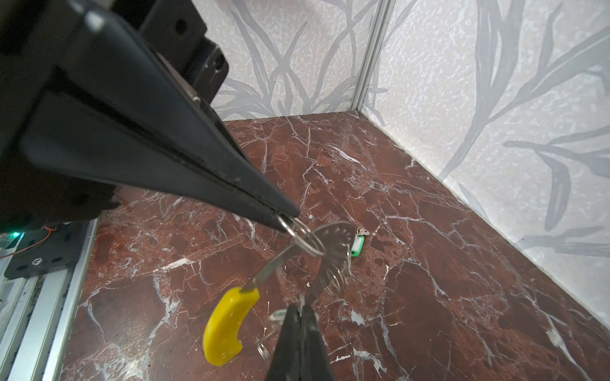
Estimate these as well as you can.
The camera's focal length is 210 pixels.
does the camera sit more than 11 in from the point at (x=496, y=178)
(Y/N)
Y

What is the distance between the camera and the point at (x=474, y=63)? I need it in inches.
approximately 18.3 in

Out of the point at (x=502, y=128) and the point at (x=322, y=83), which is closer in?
the point at (x=502, y=128)

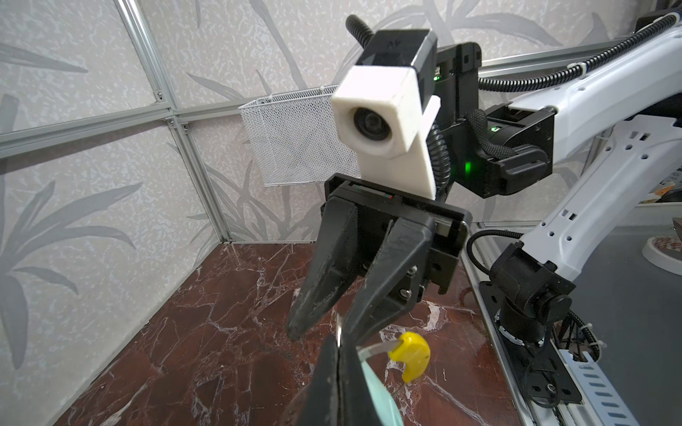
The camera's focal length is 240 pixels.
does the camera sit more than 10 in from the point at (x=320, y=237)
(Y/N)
N

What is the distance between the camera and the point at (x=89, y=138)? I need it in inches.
approximately 19.1 in

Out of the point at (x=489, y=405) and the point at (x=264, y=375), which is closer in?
the point at (x=489, y=405)

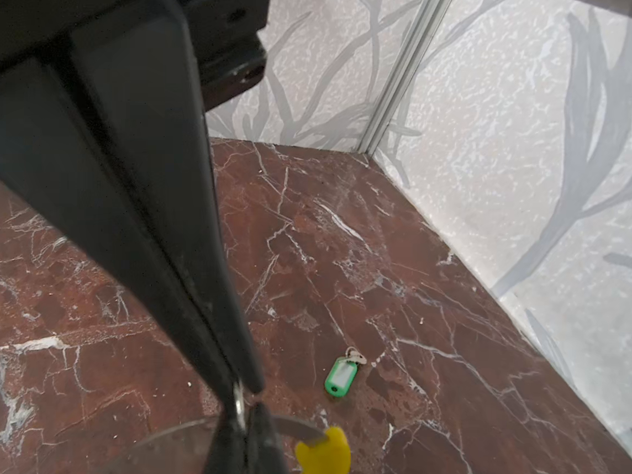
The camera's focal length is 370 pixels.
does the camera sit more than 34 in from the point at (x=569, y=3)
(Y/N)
N

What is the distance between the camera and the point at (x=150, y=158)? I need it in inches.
approximately 2.6 in

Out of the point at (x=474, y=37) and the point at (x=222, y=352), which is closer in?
the point at (x=222, y=352)

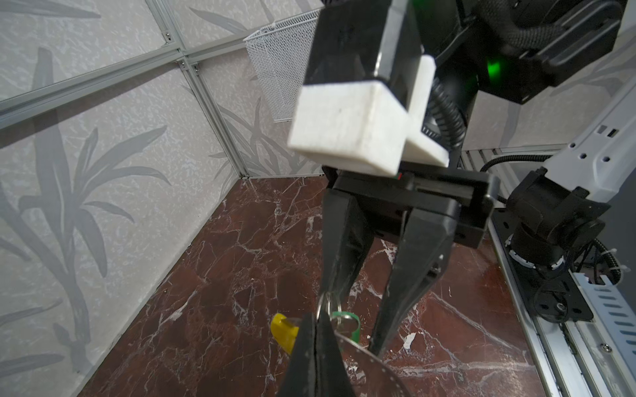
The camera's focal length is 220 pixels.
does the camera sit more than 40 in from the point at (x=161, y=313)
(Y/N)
N

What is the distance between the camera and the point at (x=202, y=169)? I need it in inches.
approximately 27.9 in

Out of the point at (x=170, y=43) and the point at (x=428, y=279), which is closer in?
the point at (x=428, y=279)

